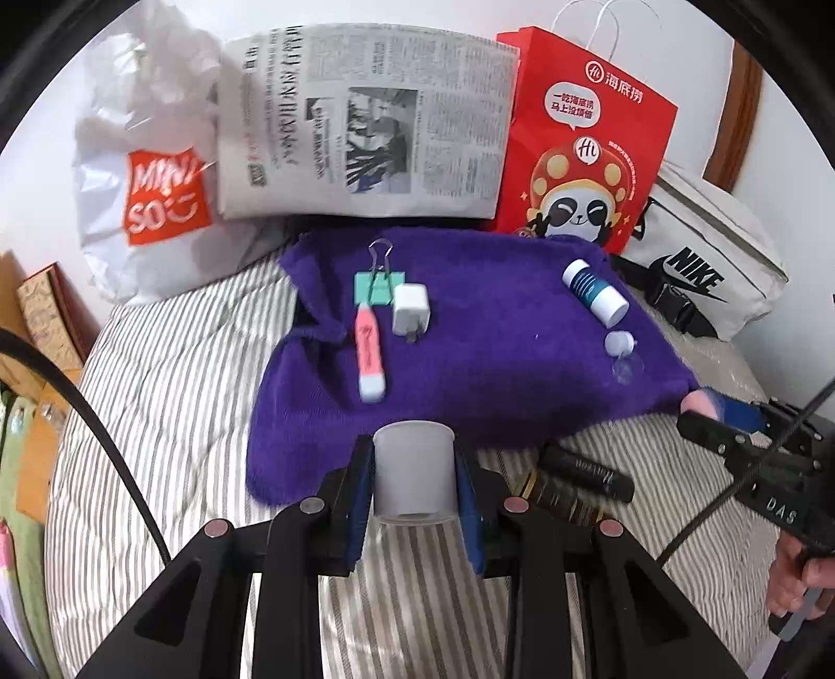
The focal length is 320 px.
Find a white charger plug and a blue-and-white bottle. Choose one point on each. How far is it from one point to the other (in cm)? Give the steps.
White charger plug: at (411, 308), depth ≈ 23.1 cm
Blue-and-white bottle: at (595, 293), depth ≈ 27.9 cm
Offset in the image plane ≈ 18.9 cm
Depth offset = 27.9 - 23.1 = 4.8 cm
Straight-line distance = √(offset in the image plane² + depth offset²) = √(18.9² + 4.8²) = 19.5 cm
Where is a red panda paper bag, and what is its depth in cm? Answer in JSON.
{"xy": [580, 152], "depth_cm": 25.6}
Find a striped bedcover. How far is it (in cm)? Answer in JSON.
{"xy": [173, 387], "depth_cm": 19.9}
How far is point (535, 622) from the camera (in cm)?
4.1
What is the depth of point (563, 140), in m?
0.248
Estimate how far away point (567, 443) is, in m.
0.202
